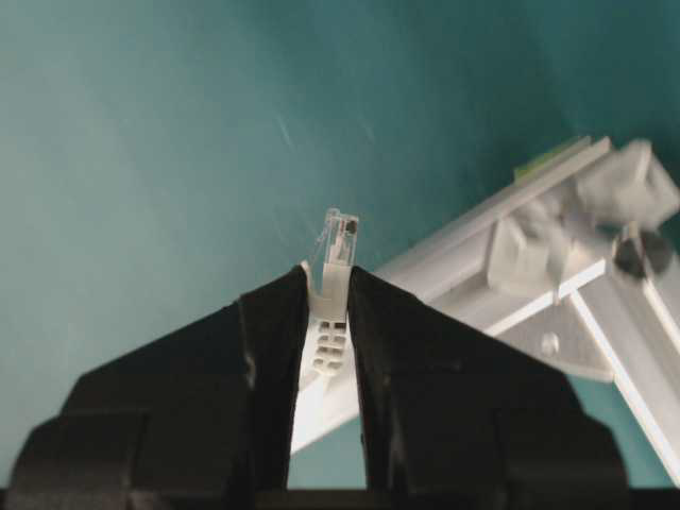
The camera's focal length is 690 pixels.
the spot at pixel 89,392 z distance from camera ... 7.9 centimetres
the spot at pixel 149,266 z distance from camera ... 23.8 centimetres
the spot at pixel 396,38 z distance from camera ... 21.4 centimetres
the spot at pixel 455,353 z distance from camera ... 9.1 centimetres
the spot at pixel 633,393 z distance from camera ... 20.1 centimetres
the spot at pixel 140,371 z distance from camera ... 8.3 centimetres
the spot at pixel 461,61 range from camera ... 21.3 centimetres
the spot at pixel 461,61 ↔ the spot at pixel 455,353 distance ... 14.5 centimetres
